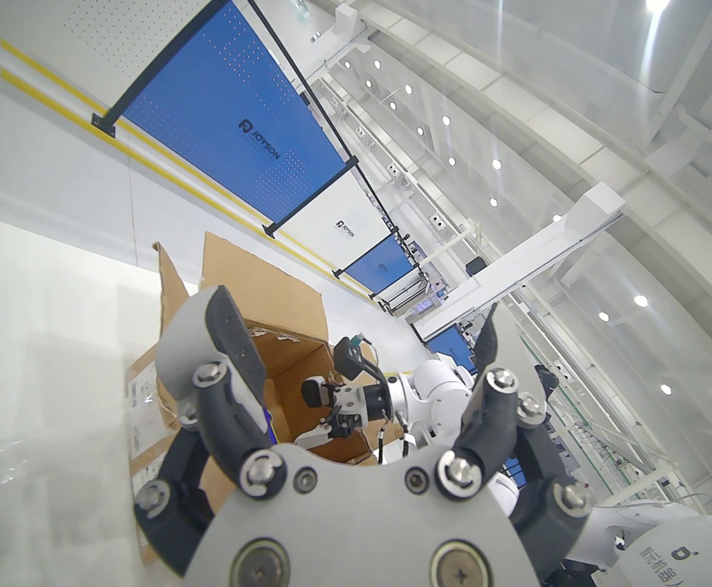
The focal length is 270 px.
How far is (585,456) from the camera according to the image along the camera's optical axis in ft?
20.901

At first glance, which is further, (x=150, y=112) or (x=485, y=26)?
(x=485, y=26)

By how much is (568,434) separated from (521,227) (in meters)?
5.726

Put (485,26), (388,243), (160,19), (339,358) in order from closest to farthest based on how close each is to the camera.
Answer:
1. (339,358)
2. (160,19)
3. (388,243)
4. (485,26)

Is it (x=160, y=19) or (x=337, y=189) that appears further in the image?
(x=337, y=189)

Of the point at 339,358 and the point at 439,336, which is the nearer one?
the point at 339,358

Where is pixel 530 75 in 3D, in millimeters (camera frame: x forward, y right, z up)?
(6194, 4207, 5461)

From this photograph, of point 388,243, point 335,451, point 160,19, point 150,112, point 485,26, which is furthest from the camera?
point 485,26

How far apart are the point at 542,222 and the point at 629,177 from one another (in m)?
2.027

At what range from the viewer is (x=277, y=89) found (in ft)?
5.836

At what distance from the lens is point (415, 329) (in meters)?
6.994

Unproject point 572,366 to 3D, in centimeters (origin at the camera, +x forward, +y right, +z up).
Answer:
(685.6, 561.3, -192.0)

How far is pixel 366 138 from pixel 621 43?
6.018 m

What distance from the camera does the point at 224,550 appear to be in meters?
0.047

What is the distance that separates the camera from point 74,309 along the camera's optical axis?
1.131ft

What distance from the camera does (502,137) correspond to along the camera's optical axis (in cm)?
731.7

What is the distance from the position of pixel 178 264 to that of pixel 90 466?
140.9 centimetres

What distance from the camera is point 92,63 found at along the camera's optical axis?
126.6 centimetres

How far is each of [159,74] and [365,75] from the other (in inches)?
373.60

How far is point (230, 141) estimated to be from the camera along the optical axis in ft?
6.307

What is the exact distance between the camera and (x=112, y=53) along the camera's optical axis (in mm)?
1272

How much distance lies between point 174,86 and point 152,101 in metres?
0.165

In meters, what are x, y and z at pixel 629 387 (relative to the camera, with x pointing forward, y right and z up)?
(6.278, 6.812, -2.391)
